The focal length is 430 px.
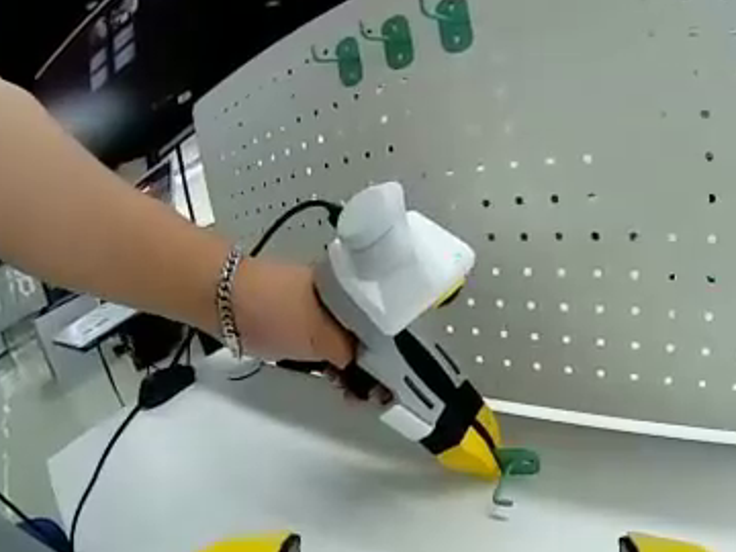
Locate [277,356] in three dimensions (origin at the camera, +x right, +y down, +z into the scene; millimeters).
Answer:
(-58, 49, 266)

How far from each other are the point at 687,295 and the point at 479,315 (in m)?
0.163

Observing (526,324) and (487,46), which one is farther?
(526,324)

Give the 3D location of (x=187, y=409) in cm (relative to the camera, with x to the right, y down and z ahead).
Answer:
(-24.3, 16.3, 51.4)

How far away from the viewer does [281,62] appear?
15.46 inches

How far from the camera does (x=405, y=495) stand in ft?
0.914

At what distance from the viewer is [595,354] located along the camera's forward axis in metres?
0.275

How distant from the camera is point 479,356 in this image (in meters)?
0.349

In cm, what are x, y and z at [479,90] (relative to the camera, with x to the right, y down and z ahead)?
(7.1, -13.1, 27.5)

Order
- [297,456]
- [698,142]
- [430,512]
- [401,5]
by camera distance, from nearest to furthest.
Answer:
[698,142]
[430,512]
[401,5]
[297,456]

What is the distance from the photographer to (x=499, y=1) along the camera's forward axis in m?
0.242

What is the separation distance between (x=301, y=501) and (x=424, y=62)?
0.343 metres

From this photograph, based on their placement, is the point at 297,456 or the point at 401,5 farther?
the point at 297,456

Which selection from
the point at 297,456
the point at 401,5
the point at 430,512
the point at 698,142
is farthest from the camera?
the point at 297,456

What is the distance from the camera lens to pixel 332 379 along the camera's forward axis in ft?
0.900

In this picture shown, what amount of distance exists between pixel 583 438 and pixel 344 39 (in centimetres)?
38.1

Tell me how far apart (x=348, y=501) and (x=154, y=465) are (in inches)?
9.87

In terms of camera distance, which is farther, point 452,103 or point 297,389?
point 297,389

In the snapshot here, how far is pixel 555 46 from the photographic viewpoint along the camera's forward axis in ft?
0.754

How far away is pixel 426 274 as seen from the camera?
0.226 meters

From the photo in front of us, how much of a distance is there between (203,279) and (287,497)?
183mm

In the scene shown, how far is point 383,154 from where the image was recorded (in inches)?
13.67

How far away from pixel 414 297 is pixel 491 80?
0.161 m
